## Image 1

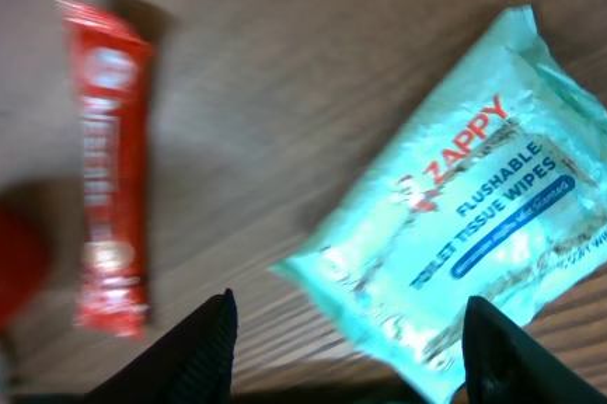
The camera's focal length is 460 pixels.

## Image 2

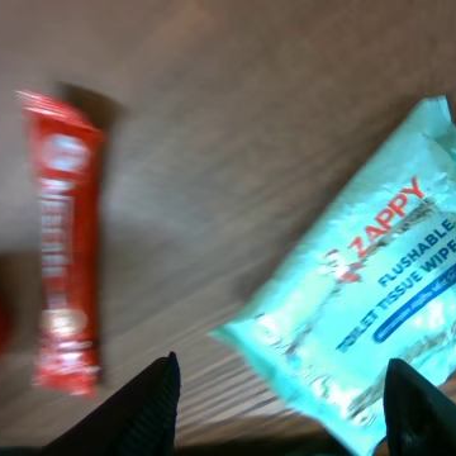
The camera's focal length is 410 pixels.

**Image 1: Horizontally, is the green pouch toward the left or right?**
right

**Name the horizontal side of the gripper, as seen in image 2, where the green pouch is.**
right

